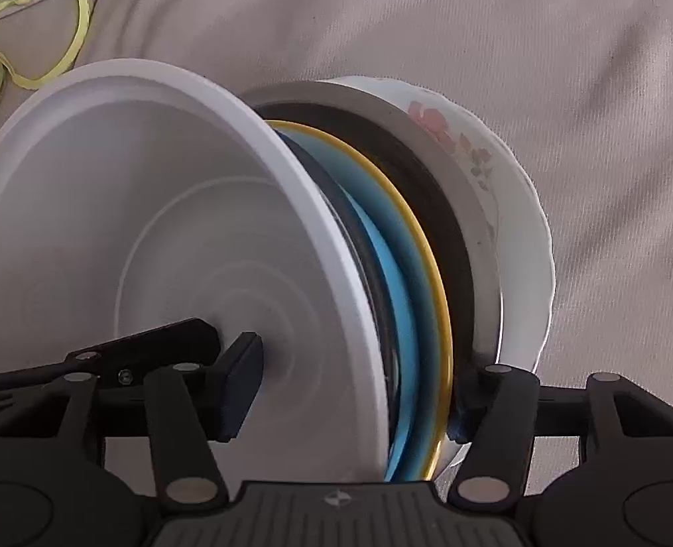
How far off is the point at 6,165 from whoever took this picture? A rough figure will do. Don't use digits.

Twelve centimetres

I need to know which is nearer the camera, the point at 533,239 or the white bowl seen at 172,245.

The white bowl seen at 172,245

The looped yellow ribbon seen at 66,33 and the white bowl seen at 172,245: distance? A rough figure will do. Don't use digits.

Thirty-nine centimetres

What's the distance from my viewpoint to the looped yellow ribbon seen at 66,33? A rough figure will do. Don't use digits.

Thirty-nine centimetres

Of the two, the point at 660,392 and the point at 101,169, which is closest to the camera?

The point at 101,169

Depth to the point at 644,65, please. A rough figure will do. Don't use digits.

Twenty centimetres

